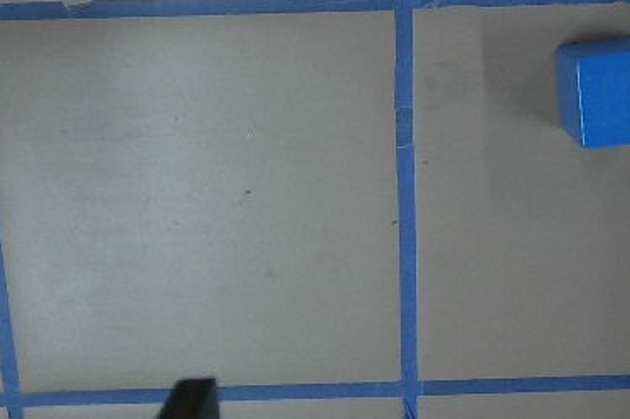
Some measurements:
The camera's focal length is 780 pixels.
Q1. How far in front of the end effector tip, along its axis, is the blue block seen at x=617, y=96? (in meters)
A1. about 0.246 m

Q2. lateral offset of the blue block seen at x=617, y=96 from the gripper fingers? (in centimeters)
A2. 10.1 cm right

